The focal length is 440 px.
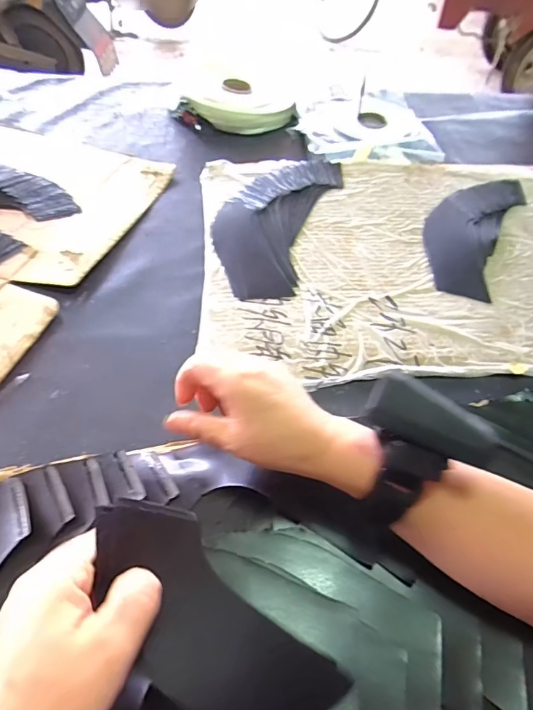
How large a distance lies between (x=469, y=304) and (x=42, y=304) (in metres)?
0.44

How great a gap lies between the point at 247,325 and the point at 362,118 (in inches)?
17.56

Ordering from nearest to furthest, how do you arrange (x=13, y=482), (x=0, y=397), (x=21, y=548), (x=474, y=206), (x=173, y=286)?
(x=21, y=548) → (x=13, y=482) → (x=0, y=397) → (x=173, y=286) → (x=474, y=206)

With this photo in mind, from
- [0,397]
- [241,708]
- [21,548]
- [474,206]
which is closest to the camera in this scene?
[241,708]

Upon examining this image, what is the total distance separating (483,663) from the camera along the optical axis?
0.25 m

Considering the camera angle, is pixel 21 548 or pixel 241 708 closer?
pixel 241 708

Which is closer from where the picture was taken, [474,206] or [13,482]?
[13,482]

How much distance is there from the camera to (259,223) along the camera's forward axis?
0.50 m

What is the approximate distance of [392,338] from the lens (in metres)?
0.43

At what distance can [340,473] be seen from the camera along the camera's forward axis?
0.862 feet

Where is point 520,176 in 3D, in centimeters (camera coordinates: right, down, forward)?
(34.2, -24.1, 59.6)

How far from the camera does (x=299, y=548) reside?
28.8 cm

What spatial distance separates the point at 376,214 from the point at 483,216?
135mm

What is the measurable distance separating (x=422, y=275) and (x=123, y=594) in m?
0.43

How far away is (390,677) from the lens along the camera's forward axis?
0.24m

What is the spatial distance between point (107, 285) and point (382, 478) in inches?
13.45

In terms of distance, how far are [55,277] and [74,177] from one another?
0.633ft

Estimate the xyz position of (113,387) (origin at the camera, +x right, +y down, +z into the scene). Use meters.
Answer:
(-0.133, 0.029, 0.387)

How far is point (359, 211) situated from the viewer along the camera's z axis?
1.786 ft

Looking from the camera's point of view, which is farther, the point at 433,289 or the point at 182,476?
the point at 433,289

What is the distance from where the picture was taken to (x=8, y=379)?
38.7 cm

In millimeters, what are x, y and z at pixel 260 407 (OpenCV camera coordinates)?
(-3, 32, 268)

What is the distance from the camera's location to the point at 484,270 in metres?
0.50
